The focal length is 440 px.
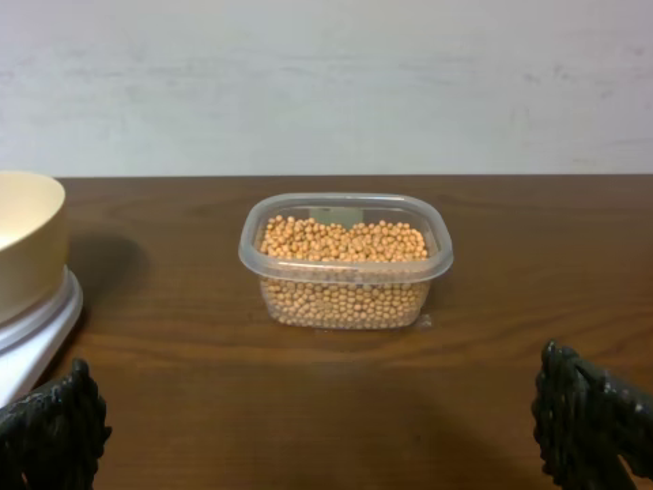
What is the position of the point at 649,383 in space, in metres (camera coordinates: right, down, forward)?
(0.225, 0.096, 0.315)

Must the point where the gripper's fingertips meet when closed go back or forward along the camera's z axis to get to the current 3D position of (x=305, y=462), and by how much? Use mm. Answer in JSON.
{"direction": "forward", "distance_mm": 165}

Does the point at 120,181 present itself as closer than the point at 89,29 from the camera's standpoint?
No

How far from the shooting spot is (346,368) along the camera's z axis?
1.057 feet

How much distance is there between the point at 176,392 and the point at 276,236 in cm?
14.2

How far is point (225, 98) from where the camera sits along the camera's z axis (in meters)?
0.56

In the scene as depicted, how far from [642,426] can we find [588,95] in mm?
634

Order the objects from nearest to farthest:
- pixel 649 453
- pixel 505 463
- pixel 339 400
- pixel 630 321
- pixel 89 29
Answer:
pixel 649 453, pixel 505 463, pixel 339 400, pixel 630 321, pixel 89 29

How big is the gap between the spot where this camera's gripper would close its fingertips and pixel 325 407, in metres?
0.21

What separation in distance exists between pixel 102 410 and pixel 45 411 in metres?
0.02

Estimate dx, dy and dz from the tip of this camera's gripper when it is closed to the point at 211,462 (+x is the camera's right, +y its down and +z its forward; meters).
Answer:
(-0.064, 0.094, 0.163)

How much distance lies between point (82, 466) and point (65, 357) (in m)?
0.28

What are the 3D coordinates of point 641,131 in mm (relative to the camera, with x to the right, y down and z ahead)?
(427, -154, 612)

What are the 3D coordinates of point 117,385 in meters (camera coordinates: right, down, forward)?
(-0.147, 0.099, 0.303)

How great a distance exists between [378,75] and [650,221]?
0.36m

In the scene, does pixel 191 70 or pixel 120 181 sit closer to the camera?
pixel 191 70

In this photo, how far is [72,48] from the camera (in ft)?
1.71

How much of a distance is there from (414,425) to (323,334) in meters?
0.10

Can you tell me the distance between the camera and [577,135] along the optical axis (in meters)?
0.61

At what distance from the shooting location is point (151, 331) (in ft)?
1.15

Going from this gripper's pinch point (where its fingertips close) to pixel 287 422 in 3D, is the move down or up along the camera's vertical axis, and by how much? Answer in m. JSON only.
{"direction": "down", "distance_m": 0.079}

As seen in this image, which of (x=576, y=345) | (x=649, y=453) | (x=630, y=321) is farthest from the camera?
(x=630, y=321)

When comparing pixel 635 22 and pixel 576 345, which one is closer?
pixel 576 345

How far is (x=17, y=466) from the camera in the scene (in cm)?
7.1

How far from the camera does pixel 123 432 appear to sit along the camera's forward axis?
0.896ft

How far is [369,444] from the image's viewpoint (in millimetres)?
270

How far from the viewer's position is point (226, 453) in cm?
26.3
